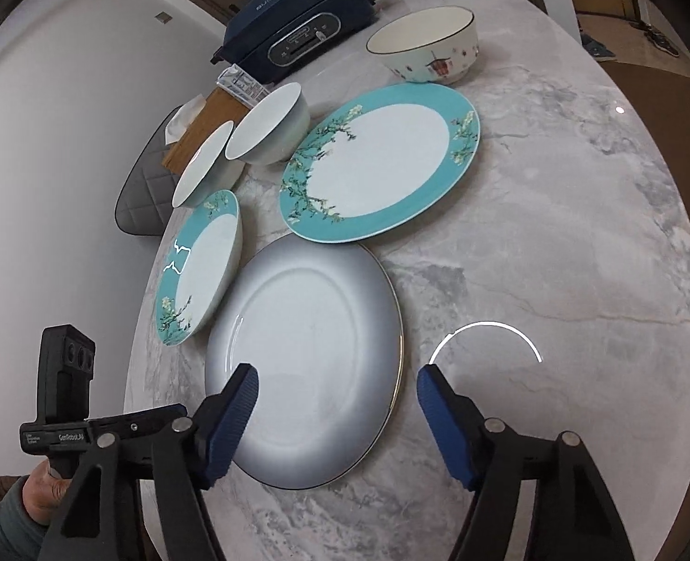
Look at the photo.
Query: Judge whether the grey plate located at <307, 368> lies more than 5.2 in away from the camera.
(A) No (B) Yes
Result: (B)
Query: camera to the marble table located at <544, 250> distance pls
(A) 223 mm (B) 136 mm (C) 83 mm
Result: (B)
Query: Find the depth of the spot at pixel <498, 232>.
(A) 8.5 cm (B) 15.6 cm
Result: (B)
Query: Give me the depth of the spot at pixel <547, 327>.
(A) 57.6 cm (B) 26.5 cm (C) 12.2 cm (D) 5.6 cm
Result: (C)
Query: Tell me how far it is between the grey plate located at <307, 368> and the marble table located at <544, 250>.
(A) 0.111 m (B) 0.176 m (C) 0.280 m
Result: (B)
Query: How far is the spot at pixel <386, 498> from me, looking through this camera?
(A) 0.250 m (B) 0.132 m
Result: (B)
